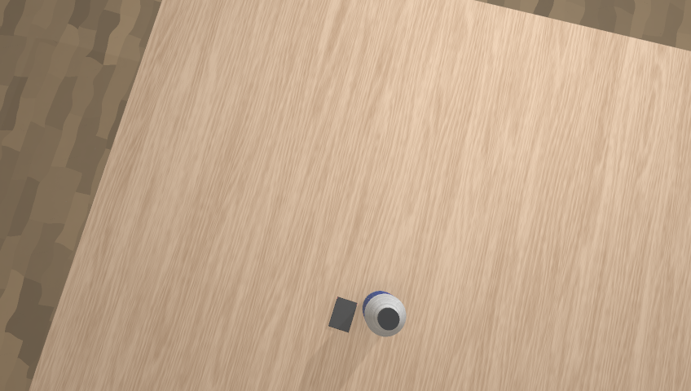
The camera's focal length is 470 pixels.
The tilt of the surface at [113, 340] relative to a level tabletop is 0 degrees.
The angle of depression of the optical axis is 81 degrees.
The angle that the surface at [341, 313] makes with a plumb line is 90 degrees.
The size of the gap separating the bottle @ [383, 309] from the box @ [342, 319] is 0.9 centimetres.
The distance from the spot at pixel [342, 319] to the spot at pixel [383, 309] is 17.5 centimetres.
